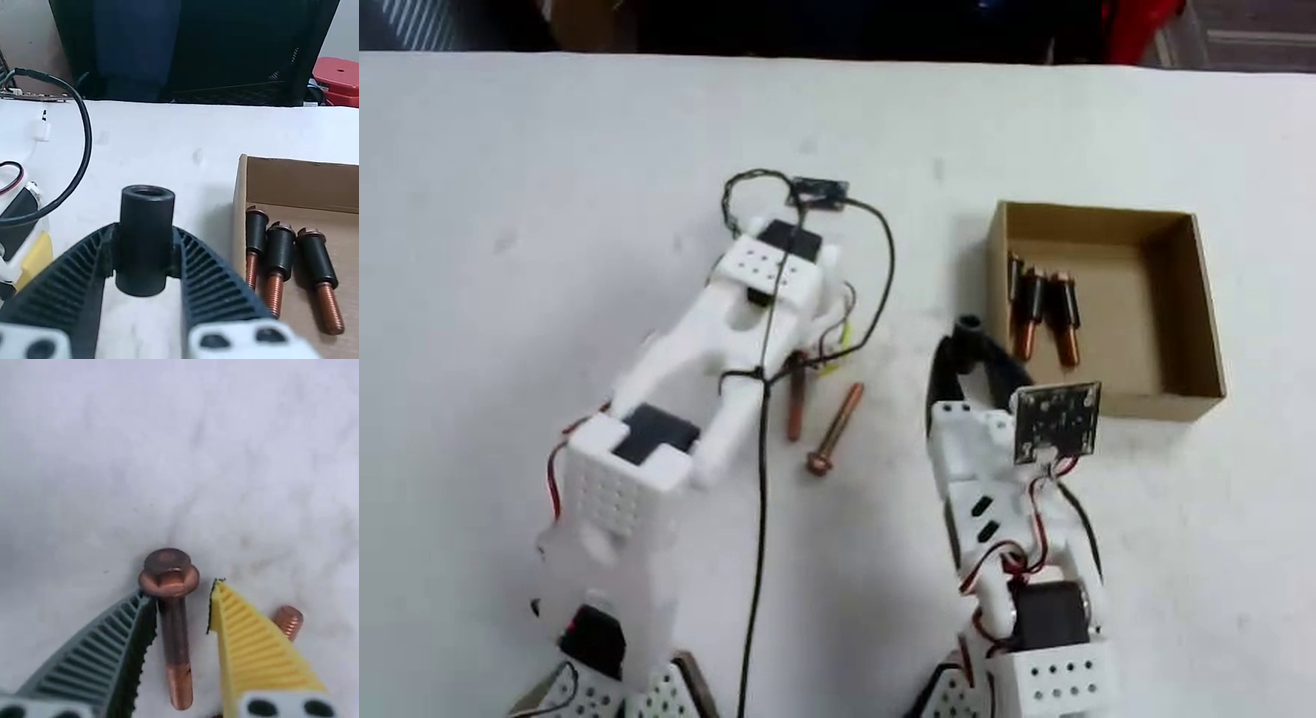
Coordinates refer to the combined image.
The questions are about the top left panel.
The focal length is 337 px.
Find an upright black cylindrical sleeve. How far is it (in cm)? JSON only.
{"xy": [146, 216], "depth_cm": 11.9}
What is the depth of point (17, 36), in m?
1.249
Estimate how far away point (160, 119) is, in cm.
41.1
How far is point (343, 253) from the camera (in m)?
0.247
